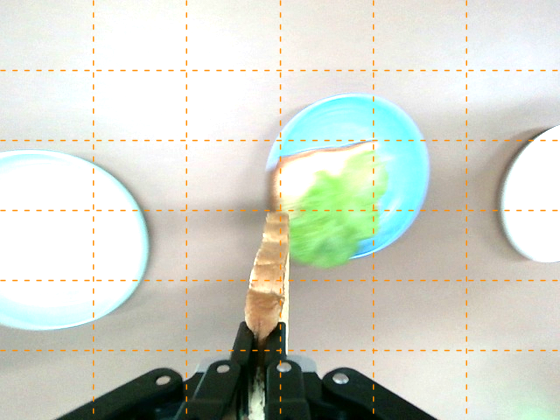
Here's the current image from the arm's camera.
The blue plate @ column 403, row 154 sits 16.8 inches from the camera.
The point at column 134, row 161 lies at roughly 15.1 inches from the camera.
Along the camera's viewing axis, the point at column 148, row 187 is 15.5 inches out.
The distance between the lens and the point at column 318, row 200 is 14.8 inches.
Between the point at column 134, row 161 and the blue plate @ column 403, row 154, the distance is 12.8 inches.
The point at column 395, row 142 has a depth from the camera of 16.6 inches.
